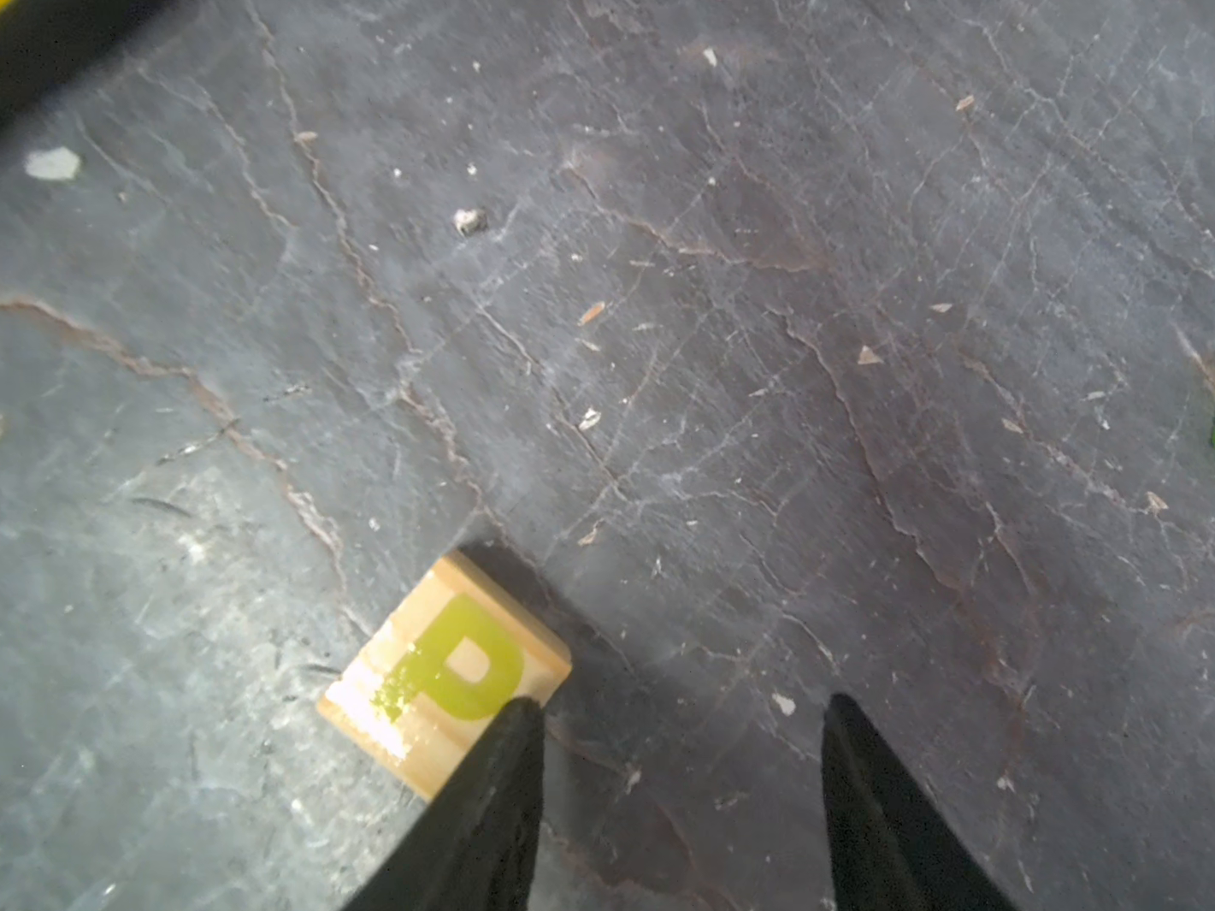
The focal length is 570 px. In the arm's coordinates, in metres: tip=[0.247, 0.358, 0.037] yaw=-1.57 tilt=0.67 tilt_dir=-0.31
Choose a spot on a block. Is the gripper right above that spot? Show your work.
Block: pixel (460, 652)
Going straight down, the gripper lands at: (659, 700)
Gap right in the picture ~ -0.038 m
Gap up in the picture ~ 0.013 m
Picture right, in the arm's axes = (cos(yaw), sin(yaw)) = (cos(-1.57), sin(-1.57)) = (0.001, -1.000)
Picture up, in the arm's axes = (-sin(yaw), cos(yaw)) = (1.000, 0.001)
Move = gap right * picture right + gap up * picture up = -0.038 * (0.001, -1.000) + 0.013 * (1.000, 0.001) = (0.013, 0.038) m
Target = tip + move = (0.247, 0.358) + (0.013, 0.038) = (0.260, 0.396) m
Distance to move = sqrt(0.013**2 + 0.038**2) = 0.040 m
Lined up (within 0.02 m)? 0.040 >= 0.02, so no
